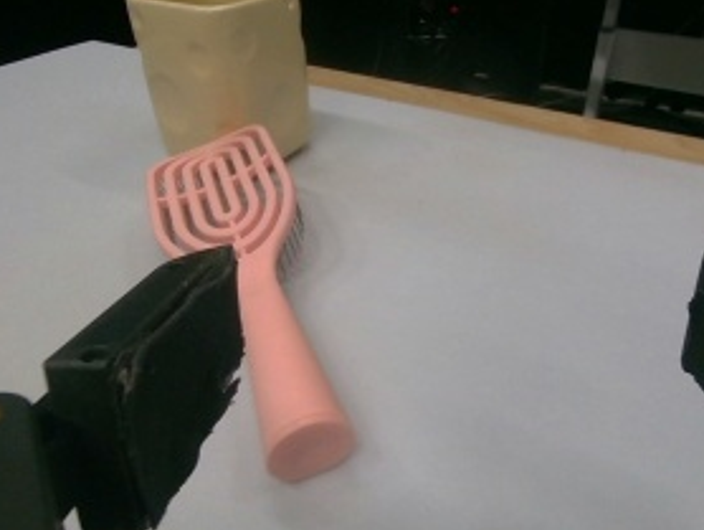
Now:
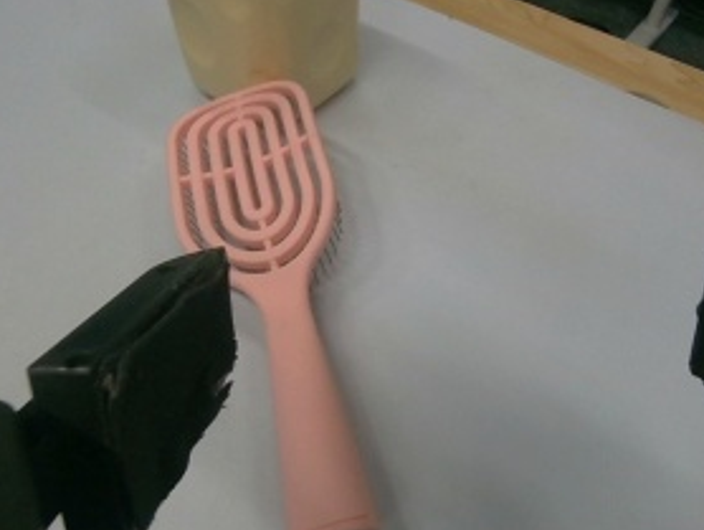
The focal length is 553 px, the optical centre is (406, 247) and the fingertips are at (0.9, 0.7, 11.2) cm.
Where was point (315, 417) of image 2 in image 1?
[285, 350]
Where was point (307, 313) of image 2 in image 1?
[275, 283]
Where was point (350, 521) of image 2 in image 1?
[322, 415]
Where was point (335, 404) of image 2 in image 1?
[304, 347]
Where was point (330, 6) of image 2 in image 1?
[282, 71]
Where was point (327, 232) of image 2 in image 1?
[290, 222]
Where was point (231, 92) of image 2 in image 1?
[202, 145]
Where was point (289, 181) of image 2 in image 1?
[255, 190]
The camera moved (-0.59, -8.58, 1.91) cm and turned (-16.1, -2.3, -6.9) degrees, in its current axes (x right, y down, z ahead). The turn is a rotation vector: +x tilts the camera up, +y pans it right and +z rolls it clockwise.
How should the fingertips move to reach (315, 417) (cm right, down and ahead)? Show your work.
Match in image 1: (285, 350)
Lens distortion: small
Corrected for the turn = (285, 350) rotated by (16.1, 2.3, 6.9) degrees = (307, 180)
Disparity in y = 180 - 417 = -237 px
Pixels from centre = 180 - 247 = -67 px
Depth = (focal length * move down - pixels from centre * move ahead) / disparity = (553 * (-8.58) - (-67) * 1.91) / (-237) = (-4744.74 - (-127.97)) / (-237) = -4616.77 / (-237) = 19.5 cm
Right of the camera = (x - centre x) * depth / focal length = (315 - 406) * 19.5 / 553 = -3.2 cm
Down from the camera = (y - centre y) * depth / focal length = (417 - 247) * 19.5 / 553 = 6.0 cm
From the fingertips = (right, down, depth) - fingertips = (-3.2, 6.0, 19.5) - (0.9, 0.7, 11.2) = (-4.1, 5.3, 8.3) cm
Between the fingers? no
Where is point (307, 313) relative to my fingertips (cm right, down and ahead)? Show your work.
Match in image 1: (275, 283)
Lens distortion: small
Corrected for the turn = (275, 283) rotated by (16.1, 2.3, 6.9) degrees = (301, 111)
Disparity in y = 111 - 313 = -202 px
Pixels from centre = 111 - 247 = -136 px
Depth = (focal length * move down - pixels from centre * move ahead) / disparity = (553 * (-8.58) - (-136) * 1.91) / (-202) = (-4744.74 - (-259.76)) / (-202) = -4484.98 / (-202) = 22.2 cm
Right of the camera = (x - centre x) * depth / focal length = (307 - 406) * 22.2 / 553 = -4.0 cm
Down from the camera = (y - centre y) * depth / focal length = (313 - 247) * 22.2 / 553 = 2.6 cm
From the fingertips = (right, down, depth) - fingertips = (-4.0, 2.6, 22.2) - (0.9, 0.7, 11.2) = (-4.9, 1.9, 11.0) cm
Between the fingers? no
